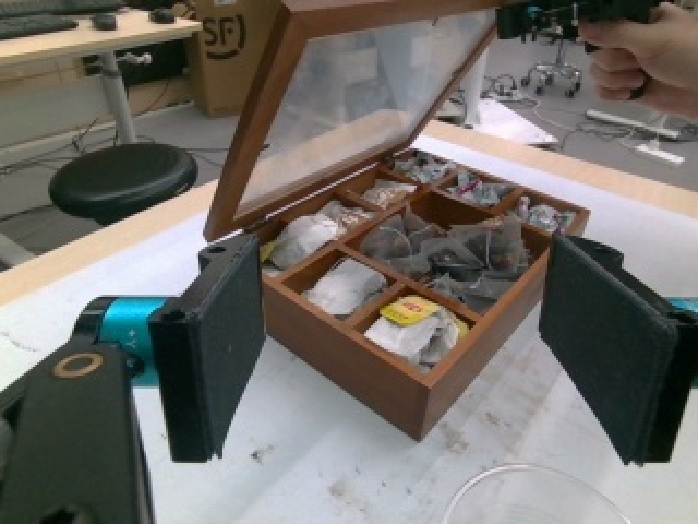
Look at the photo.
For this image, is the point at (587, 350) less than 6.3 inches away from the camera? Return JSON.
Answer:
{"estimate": true}
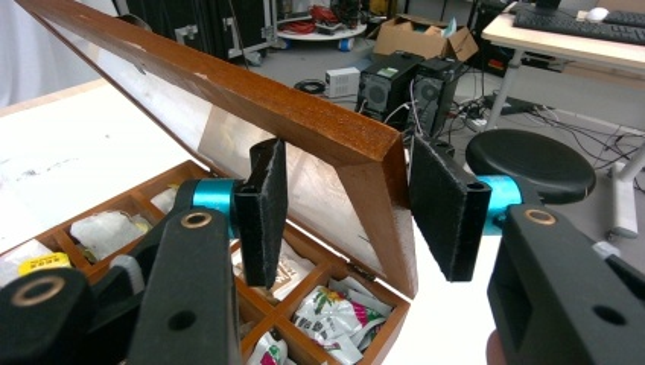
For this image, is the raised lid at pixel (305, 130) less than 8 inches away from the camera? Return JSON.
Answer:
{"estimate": true}
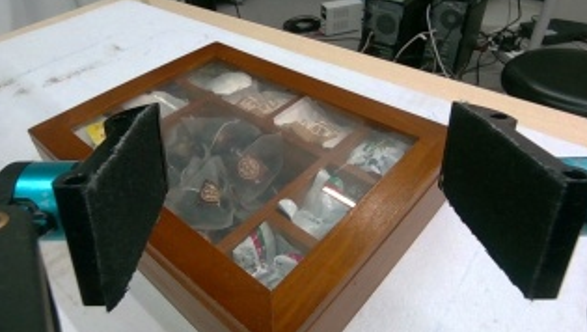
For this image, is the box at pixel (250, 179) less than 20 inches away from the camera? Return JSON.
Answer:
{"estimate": true}
